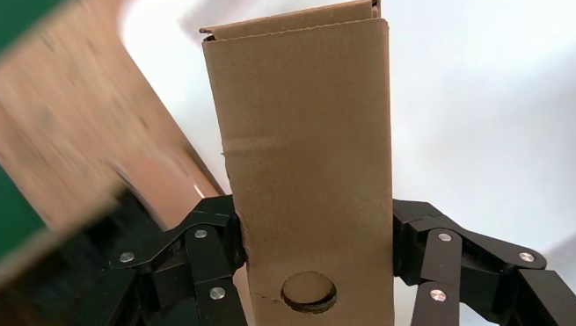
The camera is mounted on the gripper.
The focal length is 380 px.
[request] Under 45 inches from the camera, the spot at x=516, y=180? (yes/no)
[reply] yes
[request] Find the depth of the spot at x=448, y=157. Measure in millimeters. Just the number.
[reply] 463
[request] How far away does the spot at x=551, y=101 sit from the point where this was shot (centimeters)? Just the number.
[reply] 46.3
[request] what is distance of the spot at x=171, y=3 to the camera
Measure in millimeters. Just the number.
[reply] 450
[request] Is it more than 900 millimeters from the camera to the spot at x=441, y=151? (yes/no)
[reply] no
